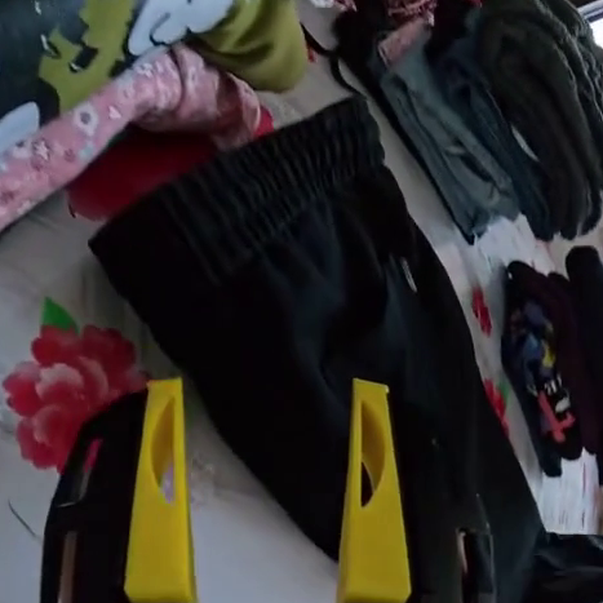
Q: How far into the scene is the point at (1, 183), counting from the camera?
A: Looks like 13.1 centimeters.
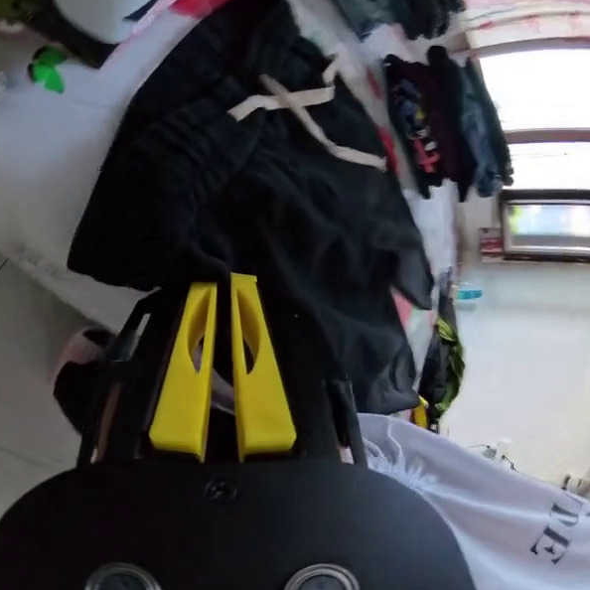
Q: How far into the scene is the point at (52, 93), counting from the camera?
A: Looks like 9.5 centimeters.
